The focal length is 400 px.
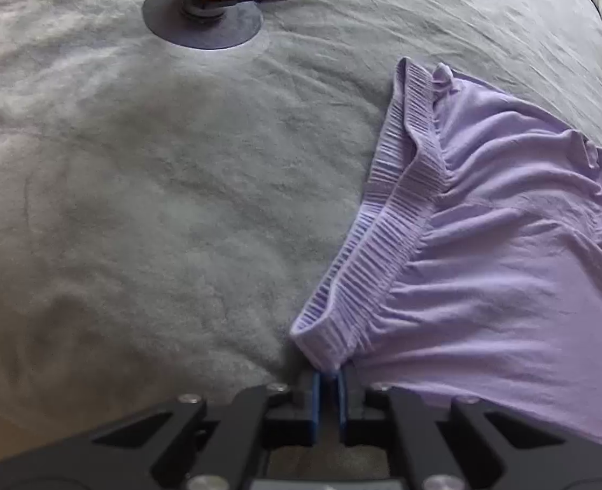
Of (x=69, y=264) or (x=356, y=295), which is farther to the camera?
(x=356, y=295)

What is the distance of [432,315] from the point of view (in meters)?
0.181

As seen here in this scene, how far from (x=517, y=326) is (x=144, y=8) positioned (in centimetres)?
31.7

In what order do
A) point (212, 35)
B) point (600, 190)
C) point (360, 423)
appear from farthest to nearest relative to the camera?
point (600, 190), point (212, 35), point (360, 423)

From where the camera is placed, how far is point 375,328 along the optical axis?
165 mm

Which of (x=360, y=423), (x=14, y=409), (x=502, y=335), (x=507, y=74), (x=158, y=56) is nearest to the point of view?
(x=360, y=423)

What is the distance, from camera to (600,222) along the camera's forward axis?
284 mm

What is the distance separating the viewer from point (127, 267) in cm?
15.3

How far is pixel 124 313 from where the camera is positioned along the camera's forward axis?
0.478 ft

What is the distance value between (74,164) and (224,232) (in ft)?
0.263

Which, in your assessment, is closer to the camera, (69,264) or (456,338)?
(69,264)

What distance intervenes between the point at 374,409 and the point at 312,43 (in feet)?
0.815

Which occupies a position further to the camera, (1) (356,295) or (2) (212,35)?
(2) (212,35)

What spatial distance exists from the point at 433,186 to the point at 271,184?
0.090 m

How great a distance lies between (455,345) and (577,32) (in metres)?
0.810

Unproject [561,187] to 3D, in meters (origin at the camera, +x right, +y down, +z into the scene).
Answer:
(0.213, -0.051, 0.279)

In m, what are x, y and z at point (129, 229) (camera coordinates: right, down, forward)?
(-0.073, -0.007, 0.160)

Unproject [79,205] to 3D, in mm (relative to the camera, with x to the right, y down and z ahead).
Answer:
(-97, -18, 157)

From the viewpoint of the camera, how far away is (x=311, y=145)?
0.215m

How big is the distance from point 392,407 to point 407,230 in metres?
0.124

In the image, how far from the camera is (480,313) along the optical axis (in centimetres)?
19.2

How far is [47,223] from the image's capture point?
0.148 m

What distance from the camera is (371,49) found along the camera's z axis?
27.4 cm
